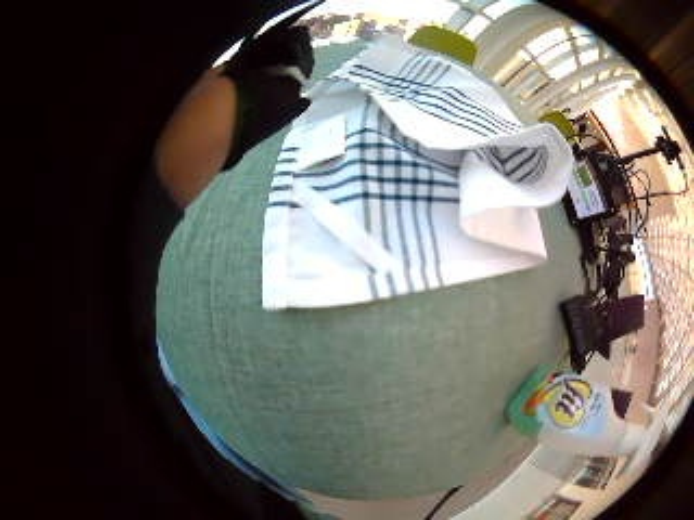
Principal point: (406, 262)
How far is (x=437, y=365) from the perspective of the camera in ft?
0.370

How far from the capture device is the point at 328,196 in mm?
101

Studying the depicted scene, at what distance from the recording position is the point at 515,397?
0.423 ft

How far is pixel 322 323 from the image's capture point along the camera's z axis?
0.096 meters

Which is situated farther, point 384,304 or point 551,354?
point 551,354

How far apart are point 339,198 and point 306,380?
0.389ft

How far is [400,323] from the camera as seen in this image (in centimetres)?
11.0

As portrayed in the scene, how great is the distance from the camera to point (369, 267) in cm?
10.6

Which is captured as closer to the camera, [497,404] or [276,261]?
[276,261]

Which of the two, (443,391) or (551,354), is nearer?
(443,391)

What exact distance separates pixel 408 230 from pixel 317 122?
0.386 feet

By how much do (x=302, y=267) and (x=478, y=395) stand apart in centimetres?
17.0

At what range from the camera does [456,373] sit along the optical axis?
0.380 feet

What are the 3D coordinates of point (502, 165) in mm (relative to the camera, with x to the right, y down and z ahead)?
(86, -88, 131)

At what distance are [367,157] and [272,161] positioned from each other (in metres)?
0.081

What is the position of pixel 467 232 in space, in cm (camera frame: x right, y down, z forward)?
(4.5, -2.2, 12.5)

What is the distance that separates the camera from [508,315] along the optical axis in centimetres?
13.9

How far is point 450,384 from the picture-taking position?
113 millimetres

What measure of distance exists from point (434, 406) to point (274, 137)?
0.858 feet

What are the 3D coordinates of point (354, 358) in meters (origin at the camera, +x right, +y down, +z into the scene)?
(-0.033, 0.060, 0.098)
